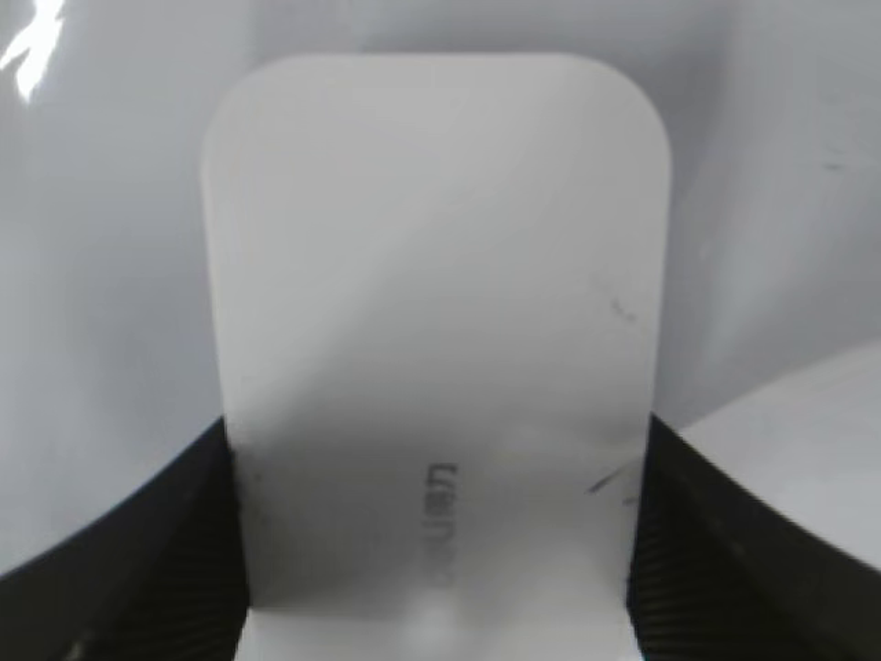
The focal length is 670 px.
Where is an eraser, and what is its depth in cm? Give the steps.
Position in the image: (441, 316)
Endpoints: (219, 358), (655, 358)
Apparent span = 655 - 219 = 436 px
Physical span ≈ 6.0 cm
Depth = focal length · physical span / apparent span = 670 · 6.0 / 436 = 9.2 cm
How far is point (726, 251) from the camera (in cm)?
11.3
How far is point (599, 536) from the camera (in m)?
0.102
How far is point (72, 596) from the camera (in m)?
0.066
